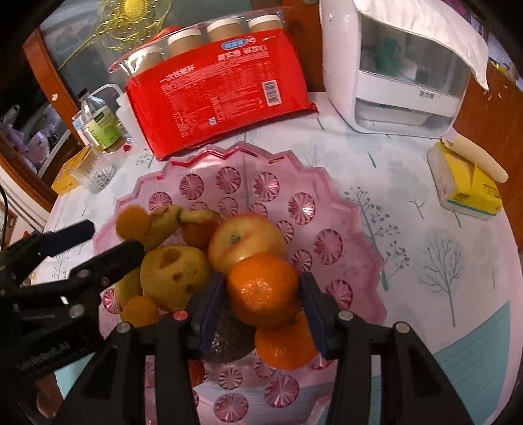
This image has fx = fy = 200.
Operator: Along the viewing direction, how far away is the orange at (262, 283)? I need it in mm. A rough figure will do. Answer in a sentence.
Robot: It's 106 mm away.
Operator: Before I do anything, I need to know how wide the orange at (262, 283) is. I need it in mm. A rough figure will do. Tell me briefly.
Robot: The orange at (262, 283): about 41 mm.
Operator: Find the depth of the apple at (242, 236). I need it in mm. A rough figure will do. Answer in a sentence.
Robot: Its depth is about 152 mm.
